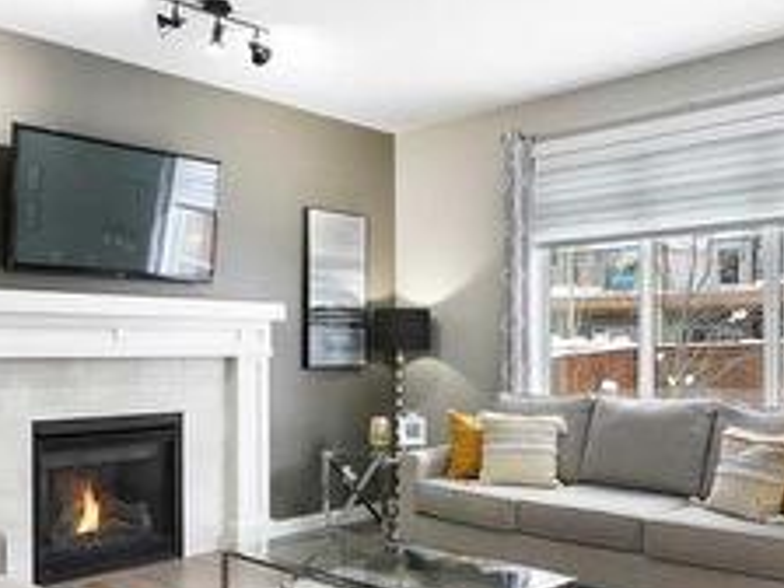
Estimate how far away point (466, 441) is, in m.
4.38
